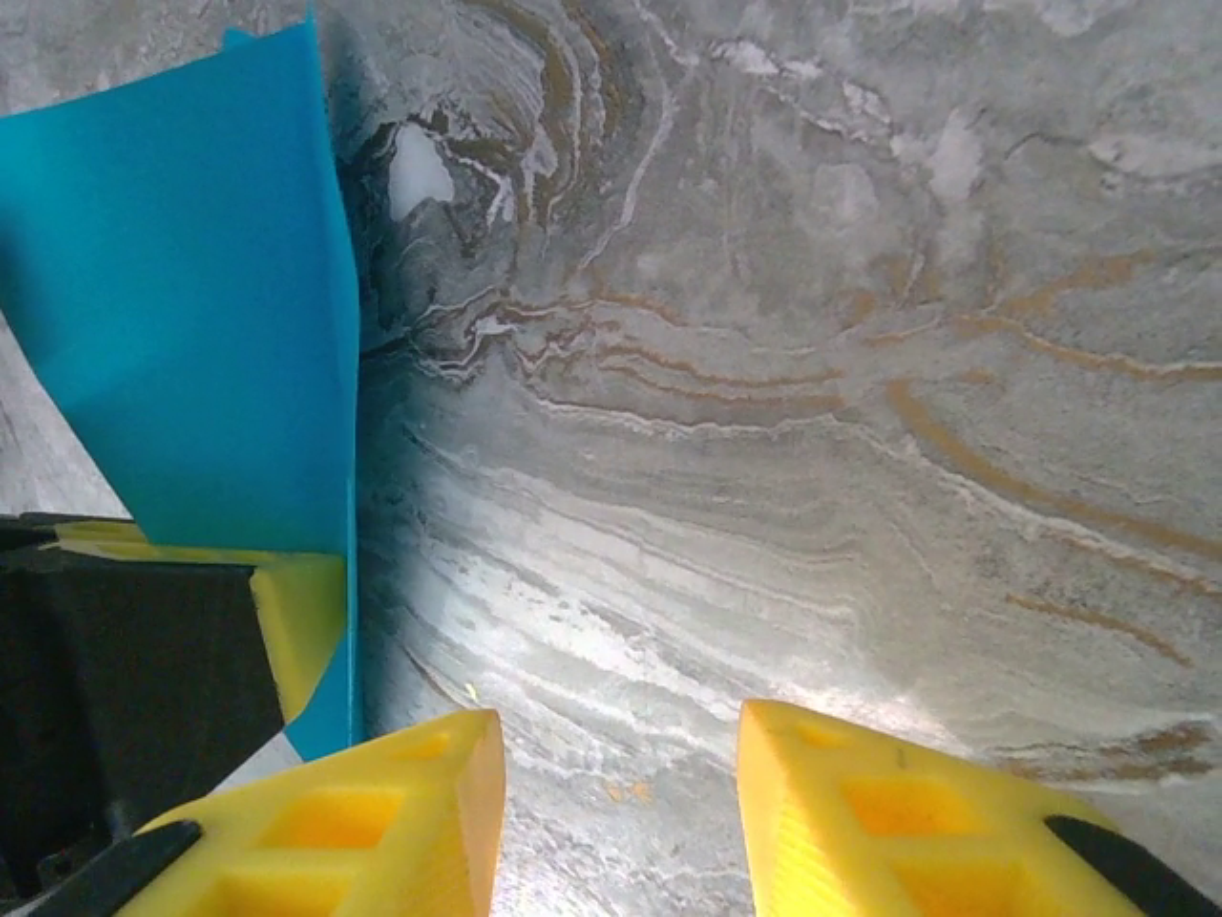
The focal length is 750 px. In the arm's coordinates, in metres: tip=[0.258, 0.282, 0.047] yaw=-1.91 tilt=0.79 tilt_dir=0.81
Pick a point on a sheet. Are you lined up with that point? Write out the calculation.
Sheet: pixel (191, 306)
Where the gripper would land, going straight down: (754, 663)
Gap right in the image ≈ -0.118 m
Gap up in the image ≈ 0.060 m
Image right, in the arm's axes = (cos(yaw), sin(yaw)) = (cos(-1.91), sin(-1.91)) = (-0.333, -0.943)
Image up, in the arm's axes = (-sin(yaw), cos(yaw)) = (0.943, -0.333)
Move = gap right × image right + gap up × image up = -0.118 × (-0.333, -0.943) + 0.060 × (0.943, -0.333) = (0.096, 0.091) m
Goal = tip + move = (0.258, 0.282) + (0.096, 0.091) = (0.354, 0.373) m
Length of the move = √(0.096² + 0.091²) = 0.132 m
Lined up (within 0.02 m)? 0.132 ≥ 0.02, so no
